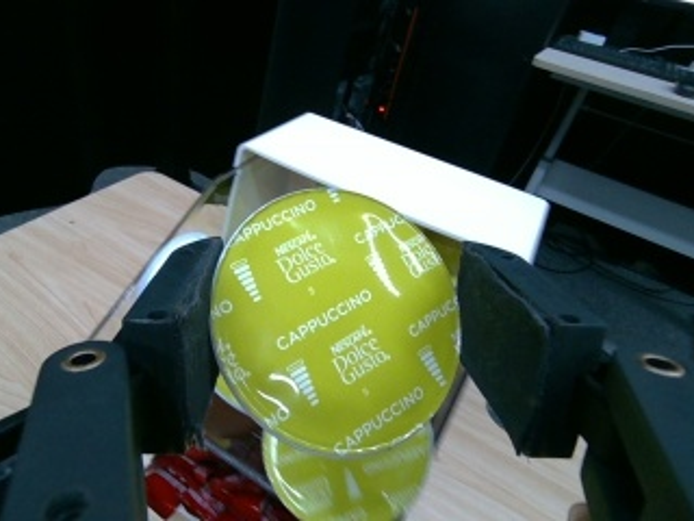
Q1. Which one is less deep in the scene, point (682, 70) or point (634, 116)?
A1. point (682, 70)

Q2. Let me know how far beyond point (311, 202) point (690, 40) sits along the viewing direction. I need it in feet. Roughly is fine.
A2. about 4 ft

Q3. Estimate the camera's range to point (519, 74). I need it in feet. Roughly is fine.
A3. about 5 ft

